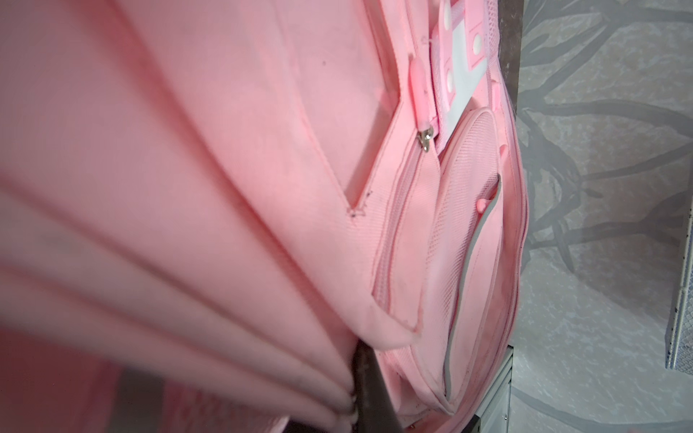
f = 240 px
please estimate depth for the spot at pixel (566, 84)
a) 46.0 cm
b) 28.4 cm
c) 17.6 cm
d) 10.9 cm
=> a
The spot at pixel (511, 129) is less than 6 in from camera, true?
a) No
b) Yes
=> a
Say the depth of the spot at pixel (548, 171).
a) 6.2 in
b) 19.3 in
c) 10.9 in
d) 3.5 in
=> b
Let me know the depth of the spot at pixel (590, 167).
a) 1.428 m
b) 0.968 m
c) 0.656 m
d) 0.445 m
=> d
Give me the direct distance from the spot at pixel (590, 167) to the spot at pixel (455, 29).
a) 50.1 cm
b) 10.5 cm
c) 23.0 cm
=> a
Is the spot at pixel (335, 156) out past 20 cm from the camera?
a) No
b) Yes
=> a
